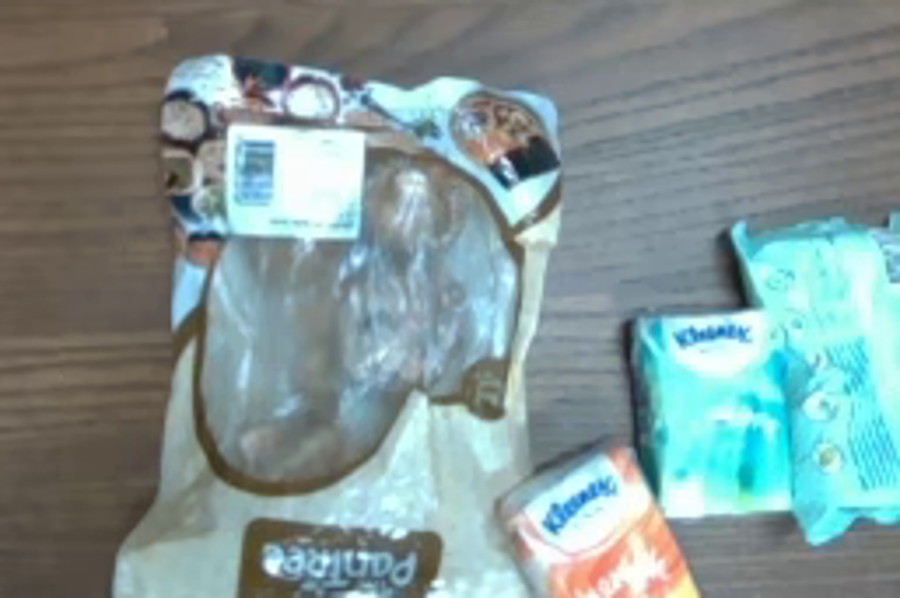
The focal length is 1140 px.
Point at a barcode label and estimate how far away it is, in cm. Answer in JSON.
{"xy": [292, 162], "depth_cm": 41.0}
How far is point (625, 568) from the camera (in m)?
0.401
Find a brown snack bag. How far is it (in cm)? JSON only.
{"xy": [316, 575], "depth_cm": 39.6}
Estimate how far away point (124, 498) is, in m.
0.422
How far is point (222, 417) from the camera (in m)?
0.414
